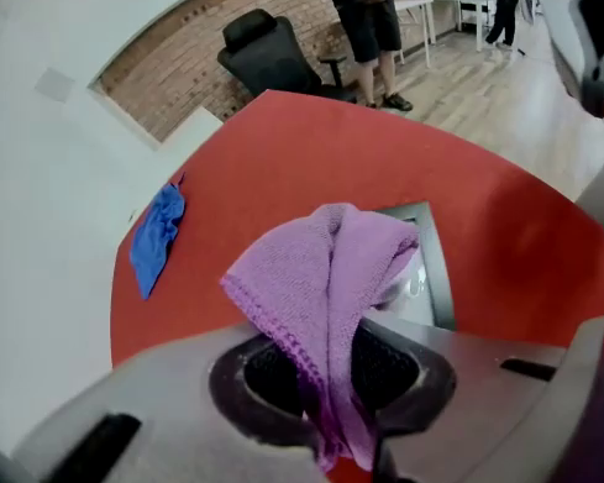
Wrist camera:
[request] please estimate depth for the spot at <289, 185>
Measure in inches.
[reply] 9.8 in
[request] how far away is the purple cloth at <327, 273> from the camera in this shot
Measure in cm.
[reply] 9.9 cm
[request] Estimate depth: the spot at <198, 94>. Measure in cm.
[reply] 106.1 cm
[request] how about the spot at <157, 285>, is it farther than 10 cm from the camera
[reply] Yes
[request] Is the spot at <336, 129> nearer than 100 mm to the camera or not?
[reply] No
